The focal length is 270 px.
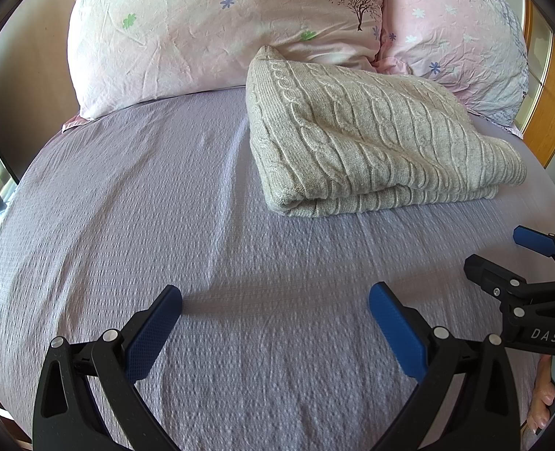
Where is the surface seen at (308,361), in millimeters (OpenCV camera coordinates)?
(14, 59, 99)

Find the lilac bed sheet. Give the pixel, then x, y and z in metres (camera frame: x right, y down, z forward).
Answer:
[167, 211], at (-0.069, -0.009, 0.150)

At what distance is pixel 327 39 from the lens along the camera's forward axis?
0.867 feet

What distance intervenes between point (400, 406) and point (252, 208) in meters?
0.135

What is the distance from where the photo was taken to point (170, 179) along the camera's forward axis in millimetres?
168

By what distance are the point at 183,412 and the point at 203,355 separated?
0.030m

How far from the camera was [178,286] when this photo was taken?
0.120 metres

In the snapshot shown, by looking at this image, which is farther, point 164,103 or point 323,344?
point 164,103

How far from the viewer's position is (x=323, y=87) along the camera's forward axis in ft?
0.427

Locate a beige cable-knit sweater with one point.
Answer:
(368,138)

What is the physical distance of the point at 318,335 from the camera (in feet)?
0.349

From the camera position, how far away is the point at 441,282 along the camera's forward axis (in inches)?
4.67

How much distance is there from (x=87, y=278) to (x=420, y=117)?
0.229 meters

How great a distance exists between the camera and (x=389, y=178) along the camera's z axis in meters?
0.119

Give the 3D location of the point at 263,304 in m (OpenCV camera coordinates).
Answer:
(-0.006, 0.037, 0.116)

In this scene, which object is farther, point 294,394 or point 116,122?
point 116,122

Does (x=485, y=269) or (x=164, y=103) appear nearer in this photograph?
(x=485, y=269)

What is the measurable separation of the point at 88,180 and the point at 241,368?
0.200m

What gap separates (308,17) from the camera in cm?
24.0
